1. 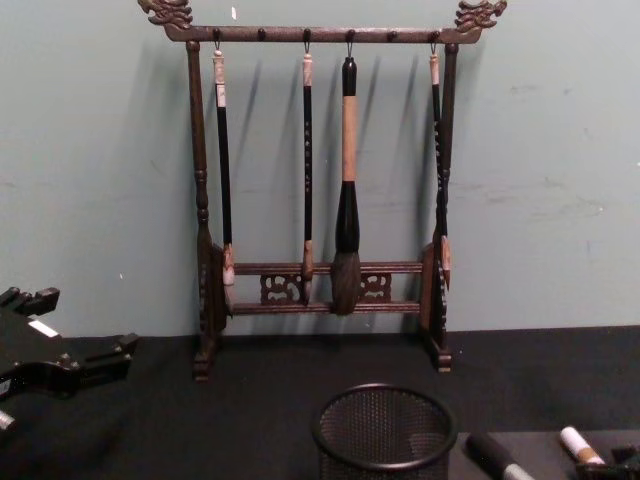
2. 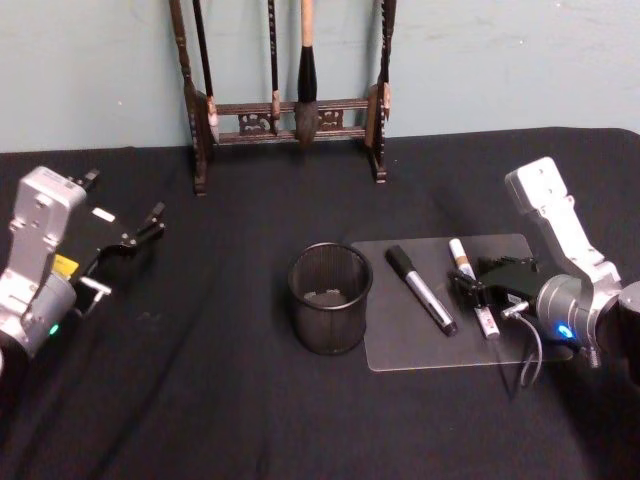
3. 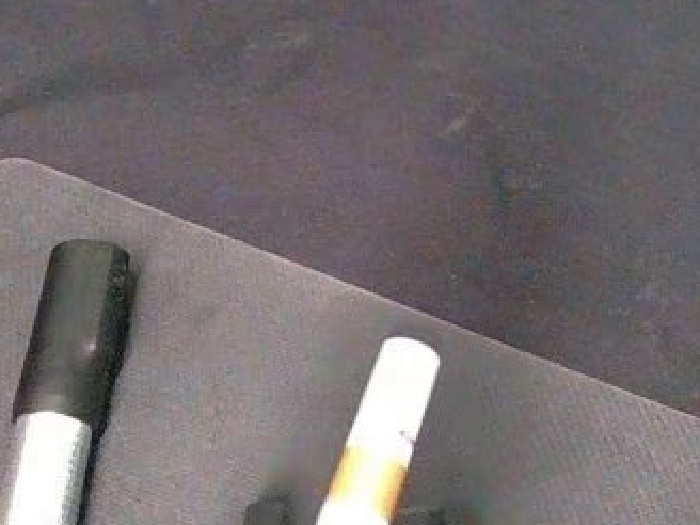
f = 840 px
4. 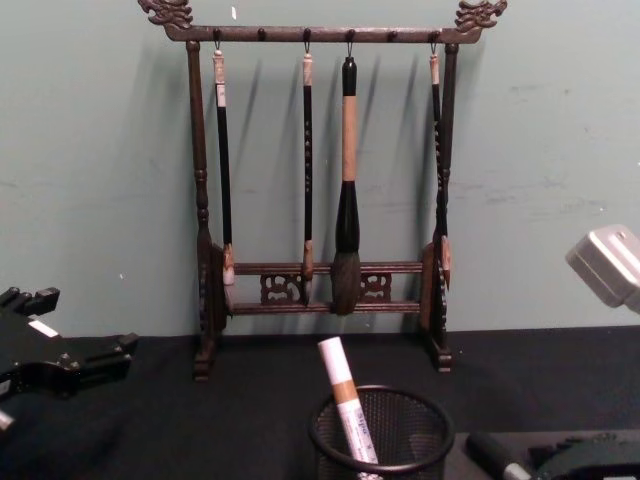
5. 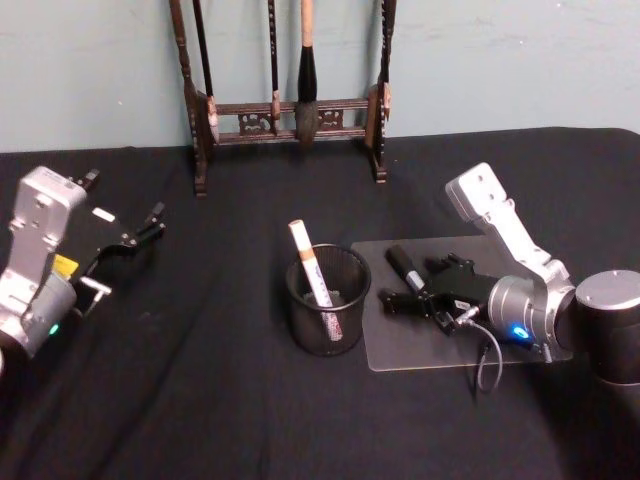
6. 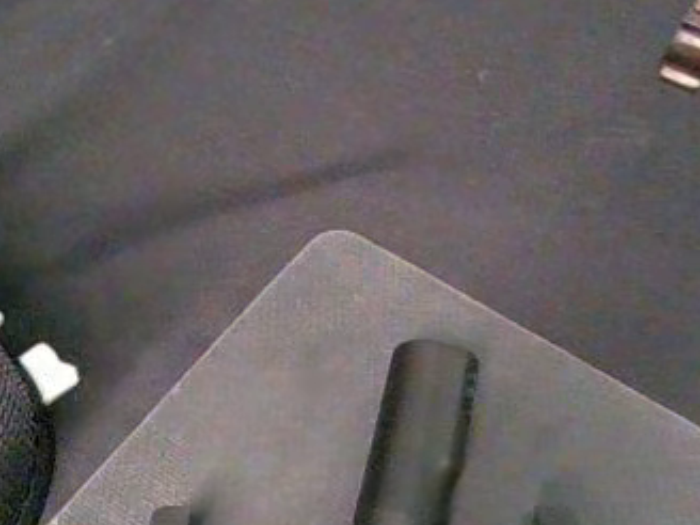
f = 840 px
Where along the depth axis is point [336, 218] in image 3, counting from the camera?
Roughly 23.8 cm
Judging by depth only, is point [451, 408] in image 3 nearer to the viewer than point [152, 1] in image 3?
Yes
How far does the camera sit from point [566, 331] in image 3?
Roughly 22.1 cm
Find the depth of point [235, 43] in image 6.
Roughly 28.5 cm
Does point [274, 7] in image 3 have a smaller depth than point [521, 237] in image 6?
No
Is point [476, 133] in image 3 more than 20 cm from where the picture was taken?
Yes
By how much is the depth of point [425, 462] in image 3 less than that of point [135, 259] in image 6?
3.5 cm
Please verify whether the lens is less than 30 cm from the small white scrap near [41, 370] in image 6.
Yes
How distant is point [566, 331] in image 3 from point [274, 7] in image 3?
Roughly 14.8 cm
